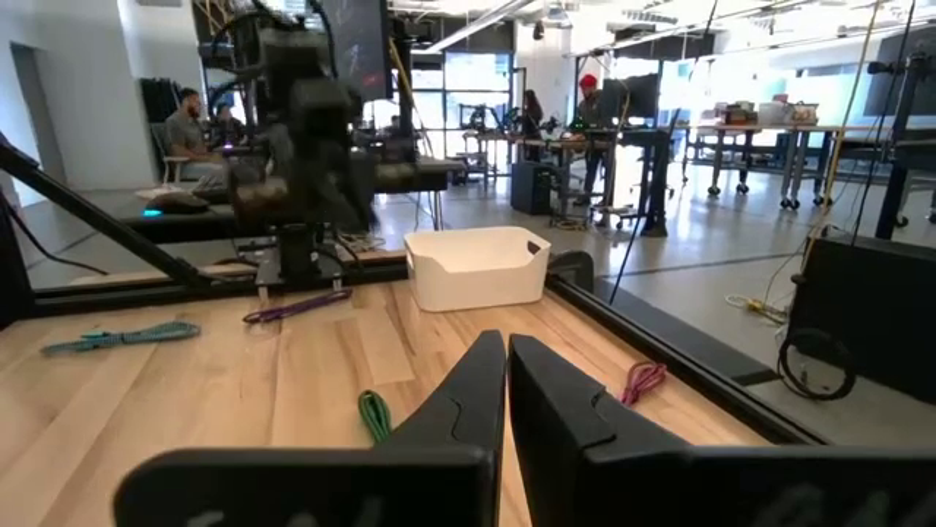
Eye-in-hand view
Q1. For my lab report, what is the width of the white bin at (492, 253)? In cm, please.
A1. 18.8

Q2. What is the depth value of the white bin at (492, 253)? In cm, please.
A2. 77.1

